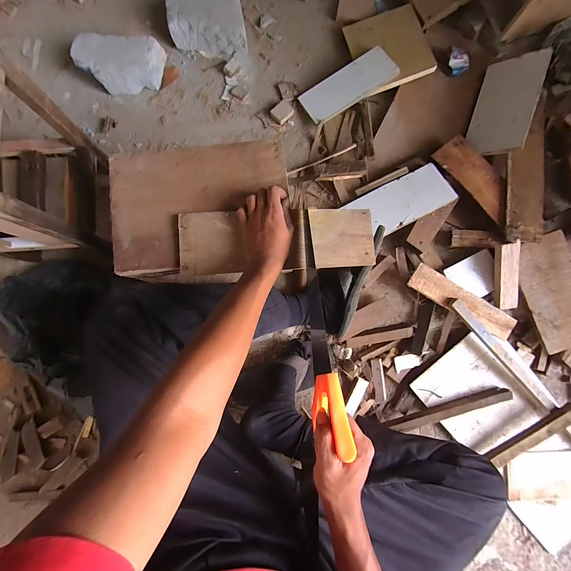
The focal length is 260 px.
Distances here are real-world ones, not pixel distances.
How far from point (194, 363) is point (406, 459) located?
46.8 centimetres

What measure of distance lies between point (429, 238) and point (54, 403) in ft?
3.365

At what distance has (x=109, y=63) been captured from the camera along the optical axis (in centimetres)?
68.1

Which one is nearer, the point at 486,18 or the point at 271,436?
the point at 271,436

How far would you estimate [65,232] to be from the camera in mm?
507

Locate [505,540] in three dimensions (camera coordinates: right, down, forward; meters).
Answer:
(0.557, 0.645, 0.670)

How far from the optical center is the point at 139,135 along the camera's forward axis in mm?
723

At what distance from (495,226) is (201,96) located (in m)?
0.852

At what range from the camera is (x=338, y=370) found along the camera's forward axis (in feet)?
2.282

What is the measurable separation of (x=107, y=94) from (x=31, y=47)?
276 millimetres

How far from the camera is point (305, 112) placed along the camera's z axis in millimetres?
742

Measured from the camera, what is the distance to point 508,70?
716 mm

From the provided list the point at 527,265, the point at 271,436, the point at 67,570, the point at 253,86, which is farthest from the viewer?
the point at 253,86

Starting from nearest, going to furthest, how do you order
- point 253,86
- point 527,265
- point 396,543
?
point 396,543 → point 527,265 → point 253,86

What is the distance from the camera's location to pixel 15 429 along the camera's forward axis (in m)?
0.640

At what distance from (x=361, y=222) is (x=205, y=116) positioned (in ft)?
1.851

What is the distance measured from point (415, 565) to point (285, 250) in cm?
51.8

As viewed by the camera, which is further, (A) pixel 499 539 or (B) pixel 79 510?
(A) pixel 499 539

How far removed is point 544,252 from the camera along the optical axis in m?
0.636

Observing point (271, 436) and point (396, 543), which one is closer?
point (396, 543)

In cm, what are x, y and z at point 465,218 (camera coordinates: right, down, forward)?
(47.7, -17.7, 70.2)

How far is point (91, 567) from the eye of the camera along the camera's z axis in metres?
0.142

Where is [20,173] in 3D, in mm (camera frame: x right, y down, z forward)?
(-580, -245, 577)
